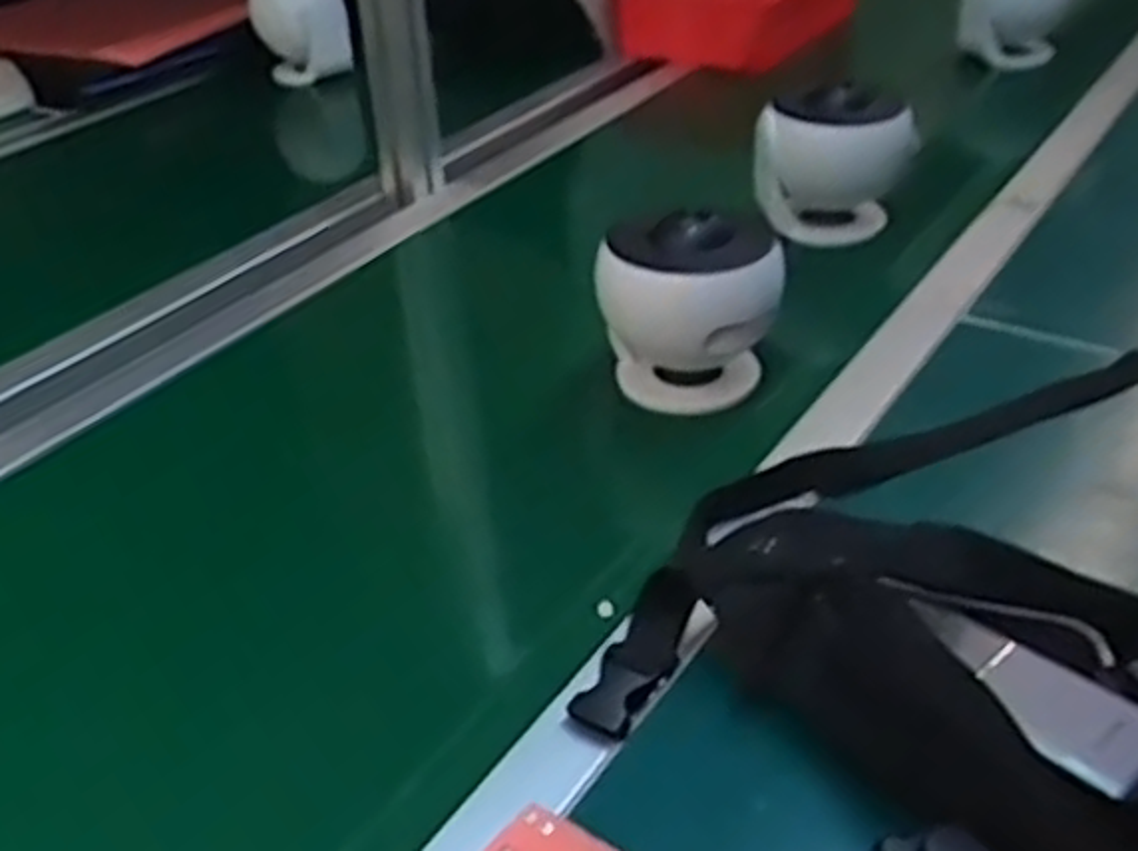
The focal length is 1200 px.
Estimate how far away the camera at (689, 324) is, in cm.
78.6
